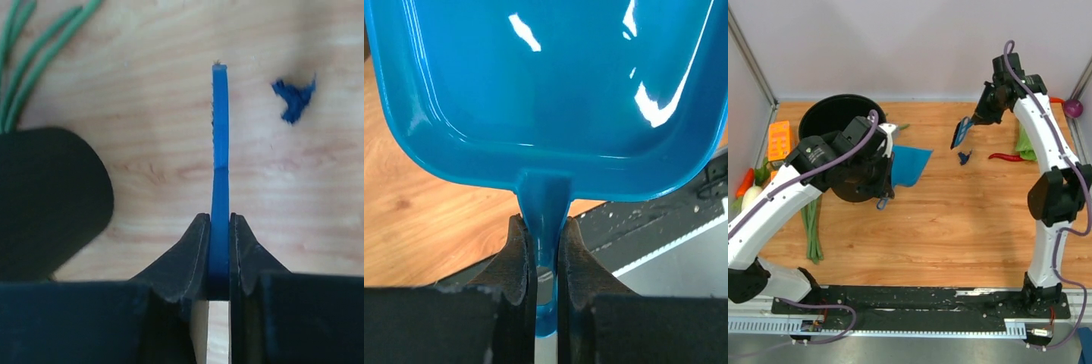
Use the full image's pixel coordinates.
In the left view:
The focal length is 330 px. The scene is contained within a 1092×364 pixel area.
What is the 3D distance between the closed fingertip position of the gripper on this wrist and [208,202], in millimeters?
262

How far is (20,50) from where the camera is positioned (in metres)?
0.471

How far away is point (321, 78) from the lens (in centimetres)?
29.9

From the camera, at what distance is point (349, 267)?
0.348m

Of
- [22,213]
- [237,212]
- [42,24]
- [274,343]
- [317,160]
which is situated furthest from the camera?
[42,24]

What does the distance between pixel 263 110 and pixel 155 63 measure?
13.9 centimetres

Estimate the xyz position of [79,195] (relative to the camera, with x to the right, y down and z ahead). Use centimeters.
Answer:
(-12.6, 1.6, 42.3)

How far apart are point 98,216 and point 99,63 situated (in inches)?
7.97

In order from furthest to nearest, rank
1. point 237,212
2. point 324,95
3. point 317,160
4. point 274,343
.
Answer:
point 237,212 → point 317,160 → point 324,95 → point 274,343

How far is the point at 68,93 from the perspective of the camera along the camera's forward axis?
1.502 ft

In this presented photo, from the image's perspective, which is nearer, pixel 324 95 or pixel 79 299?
pixel 79 299

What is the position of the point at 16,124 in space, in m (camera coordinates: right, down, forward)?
(-0.252, -0.088, 0.529)

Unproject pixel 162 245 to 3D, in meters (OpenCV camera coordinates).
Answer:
(-0.026, 0.091, 0.472)

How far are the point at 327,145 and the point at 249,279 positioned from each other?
285 mm

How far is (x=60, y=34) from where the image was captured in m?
0.427

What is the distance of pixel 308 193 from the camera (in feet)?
1.126

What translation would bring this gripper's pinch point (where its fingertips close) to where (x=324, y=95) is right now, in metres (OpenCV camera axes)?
(0.128, -0.101, 0.154)

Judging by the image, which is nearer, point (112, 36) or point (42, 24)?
point (112, 36)

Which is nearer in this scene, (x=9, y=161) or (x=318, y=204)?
(x=318, y=204)

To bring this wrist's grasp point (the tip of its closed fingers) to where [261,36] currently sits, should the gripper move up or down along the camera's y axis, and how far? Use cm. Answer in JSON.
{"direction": "up", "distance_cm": 16.2}

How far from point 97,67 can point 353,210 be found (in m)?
0.348

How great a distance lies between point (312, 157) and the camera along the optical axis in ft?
1.077

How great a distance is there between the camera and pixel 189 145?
395 mm

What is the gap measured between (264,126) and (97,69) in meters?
0.225

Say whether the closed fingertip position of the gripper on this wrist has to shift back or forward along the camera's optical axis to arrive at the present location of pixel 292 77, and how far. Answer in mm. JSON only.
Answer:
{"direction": "forward", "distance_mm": 163}

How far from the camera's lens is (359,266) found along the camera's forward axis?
34.2 centimetres

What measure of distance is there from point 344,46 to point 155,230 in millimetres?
326
